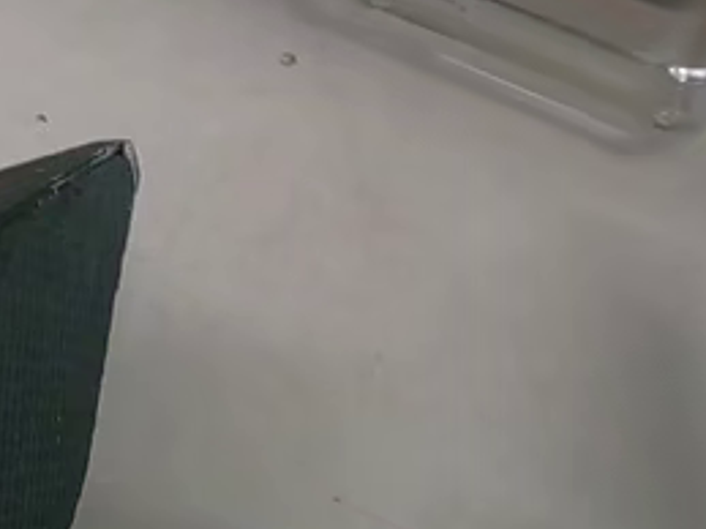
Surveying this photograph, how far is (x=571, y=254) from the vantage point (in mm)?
130

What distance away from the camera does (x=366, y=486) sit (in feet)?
0.37

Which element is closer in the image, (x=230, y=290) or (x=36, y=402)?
(x=36, y=402)

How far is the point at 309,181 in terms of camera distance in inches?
5.26

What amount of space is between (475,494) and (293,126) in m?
0.05

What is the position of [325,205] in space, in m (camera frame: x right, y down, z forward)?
(-0.003, -0.007, 0.132)

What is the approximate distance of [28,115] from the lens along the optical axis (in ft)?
0.44

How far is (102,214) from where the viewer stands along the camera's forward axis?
0.09 m

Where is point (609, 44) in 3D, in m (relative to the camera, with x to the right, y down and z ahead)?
(0.036, -0.031, 0.146)

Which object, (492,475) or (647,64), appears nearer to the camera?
(492,475)

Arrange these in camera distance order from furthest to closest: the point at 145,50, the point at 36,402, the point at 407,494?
1. the point at 145,50
2. the point at 407,494
3. the point at 36,402

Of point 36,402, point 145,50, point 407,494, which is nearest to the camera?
point 36,402

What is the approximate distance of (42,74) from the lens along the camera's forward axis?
13.9cm

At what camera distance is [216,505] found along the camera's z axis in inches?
4.35

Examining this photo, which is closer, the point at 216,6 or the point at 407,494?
the point at 407,494

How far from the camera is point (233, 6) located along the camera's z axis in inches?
5.84

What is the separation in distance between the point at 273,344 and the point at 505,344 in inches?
1.02

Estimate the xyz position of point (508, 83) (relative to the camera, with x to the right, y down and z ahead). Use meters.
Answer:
(0.021, -0.025, 0.145)

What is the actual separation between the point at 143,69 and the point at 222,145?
0.02 meters

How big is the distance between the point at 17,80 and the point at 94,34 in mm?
12

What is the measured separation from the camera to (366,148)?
0.14 metres

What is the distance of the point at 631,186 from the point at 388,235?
0.106ft

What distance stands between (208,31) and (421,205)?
0.04 metres
